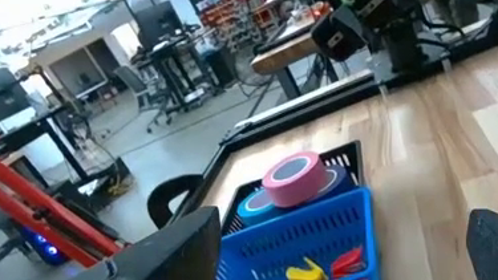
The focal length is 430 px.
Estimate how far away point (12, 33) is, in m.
4.217
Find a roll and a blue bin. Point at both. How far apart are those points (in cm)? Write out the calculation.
Roll: at (296, 178), depth ~ 40.3 cm
Blue bin: at (323, 230), depth ~ 39.2 cm
Offset in the image plane ~ 5.3 cm
Depth offset = 40.3 - 39.2 = 1.1 cm
Straight-line distance = sqrt(offset in the image plane**2 + depth offset**2) = sqrt(5.3**2 + 1.1**2) = 5.4 cm
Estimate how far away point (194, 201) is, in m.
0.680
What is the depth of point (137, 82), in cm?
455.0
